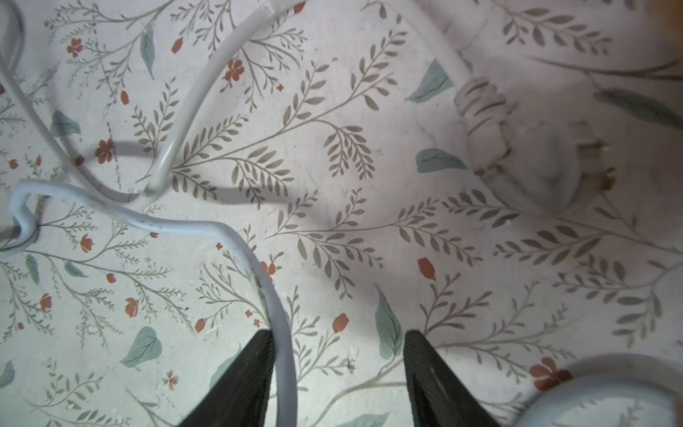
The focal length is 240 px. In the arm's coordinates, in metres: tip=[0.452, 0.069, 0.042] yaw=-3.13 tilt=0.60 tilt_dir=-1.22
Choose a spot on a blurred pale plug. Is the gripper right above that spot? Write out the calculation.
Blurred pale plug: pixel (532, 166)
Where the gripper would land: (351, 321)
Gap right in the image ≈ 0.068 m
Gap up in the image ≈ 0.063 m
Image right, in the arm's axes = (cos(yaw), sin(yaw)) = (cos(-3.13), sin(-3.13)) = (-1.000, -0.012)
Image up, in the arm's axes = (-sin(yaw), cos(yaw)) = (0.012, -1.000)
Move = gap right · image right + gap up · image up = 0.068 · (-1.000, -0.012) + 0.063 · (0.012, -1.000) = (-0.067, -0.064) m
Target = tip + move = (0.452, 0.069) + (-0.067, -0.064) = (0.385, 0.005) m
Distance to move = √((-0.067)² + (-0.064)²) = 0.093 m
Lined up (within 0.02 m)? 0.093 ≥ 0.02, so no
